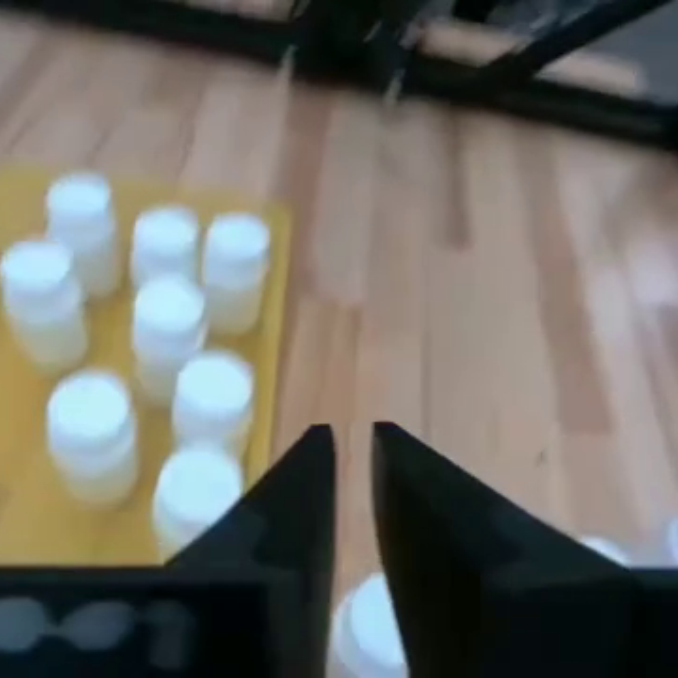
- After a horizontal flip of the picture, would the bottle near (42, 290) sit further to the right or left than the cap near (213, 396)?
= right
- If you removed whichever of the bottle near (42, 290) or the cap near (213, 396) is further right in the image, which would remain?
= the bottle
